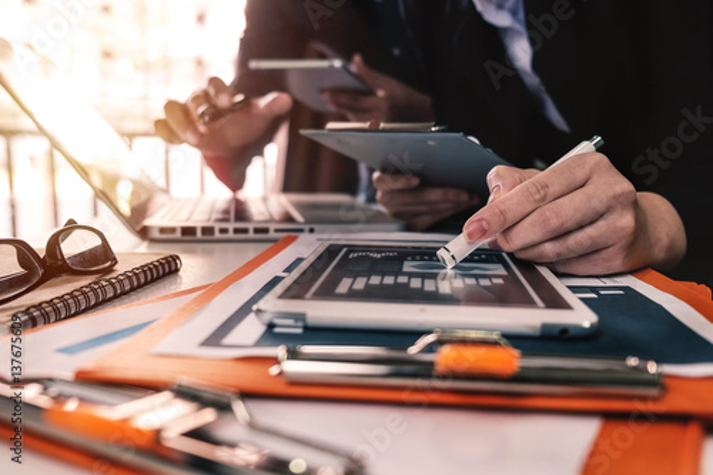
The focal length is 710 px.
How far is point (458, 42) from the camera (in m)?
1.083
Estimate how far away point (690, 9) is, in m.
0.882
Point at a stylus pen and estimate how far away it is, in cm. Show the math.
Pixel: (468, 247)
Edge pixels: (441, 263), (598, 136)
Apparent size = √((598 − 441)² + (263 − 136)²) = 202 px
True size ≈ 13.7 cm
Depth = focal length × true size / apparent size = 710 × 13.7 / 202 = 48.2 cm
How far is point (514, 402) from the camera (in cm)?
30.9
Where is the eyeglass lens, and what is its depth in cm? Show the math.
Pixel: (84, 250)
Edge pixels: (60, 238), (109, 261)
Apparent size = √((109 − 60)² + (261 − 238)²) = 54 px
True size ≈ 3.9 cm
Depth = focal length × true size / apparent size = 710 × 3.9 / 54 = 51.3 cm
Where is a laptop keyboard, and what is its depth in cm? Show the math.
Pixel: (217, 210)
Edge pixels: (166, 211), (268, 210)
Apparent size = √((268 − 166)² + (211 − 210)²) = 102 px
True size ≈ 11.4 cm
Depth = focal length × true size / apparent size = 710 × 11.4 / 102 = 79.4 cm
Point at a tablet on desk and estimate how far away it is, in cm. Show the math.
Pixel: (425, 293)
Edge pixels: (268, 293), (593, 313)
Apparent size = √((593 − 268)² + (313 − 293)²) = 326 px
True size ≈ 19.0 cm
Depth = focal length × true size / apparent size = 710 × 19.0 / 326 = 41.4 cm
